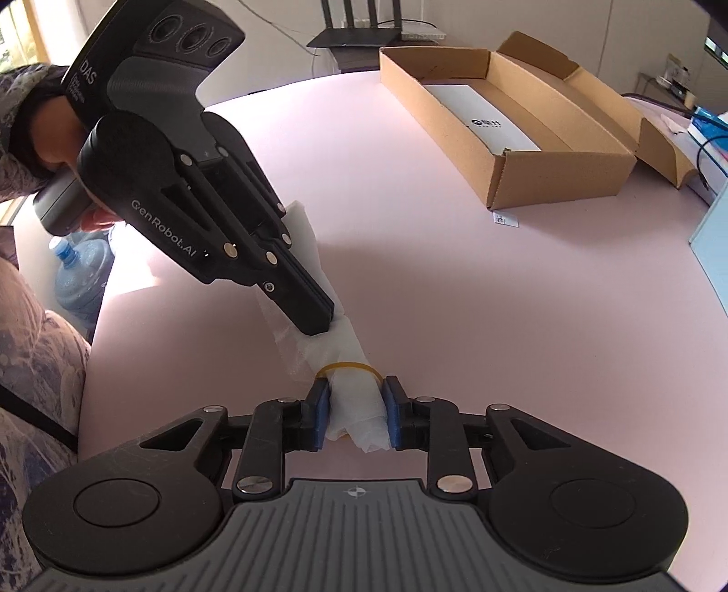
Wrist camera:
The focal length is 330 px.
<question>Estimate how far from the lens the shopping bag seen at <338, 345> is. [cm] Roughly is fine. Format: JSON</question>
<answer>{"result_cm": 17}</answer>
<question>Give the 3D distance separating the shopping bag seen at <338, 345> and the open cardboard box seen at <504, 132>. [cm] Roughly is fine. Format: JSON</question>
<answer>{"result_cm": 27}</answer>
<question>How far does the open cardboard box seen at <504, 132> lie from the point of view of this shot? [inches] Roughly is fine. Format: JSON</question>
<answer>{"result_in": 11}</answer>
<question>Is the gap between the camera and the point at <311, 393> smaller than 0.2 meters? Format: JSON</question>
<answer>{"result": true}</answer>
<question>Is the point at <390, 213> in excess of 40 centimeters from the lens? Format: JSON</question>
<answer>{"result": false}</answer>
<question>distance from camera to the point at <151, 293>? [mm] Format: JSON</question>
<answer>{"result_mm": 212}</answer>
